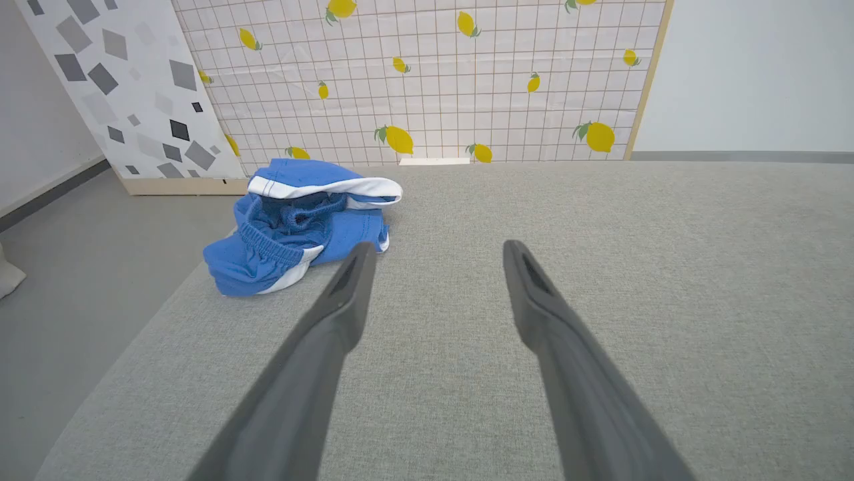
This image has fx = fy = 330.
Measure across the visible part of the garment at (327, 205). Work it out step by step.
Real size ≈ 18.9 cm
Edges: (203, 252), (394, 181)
Size in pixels = √((394 - 203)² + (252 - 181)²) = 204 px
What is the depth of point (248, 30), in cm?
84.6
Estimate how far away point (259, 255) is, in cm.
28.0
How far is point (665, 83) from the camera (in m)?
0.971
